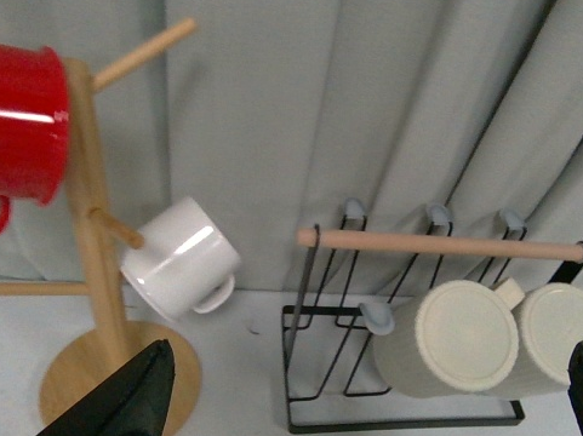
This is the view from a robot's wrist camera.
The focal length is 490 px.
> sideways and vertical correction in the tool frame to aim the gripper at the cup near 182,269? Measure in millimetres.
It's 99 mm left and 106 mm down.
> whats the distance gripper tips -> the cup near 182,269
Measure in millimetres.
That's about 241 mm.
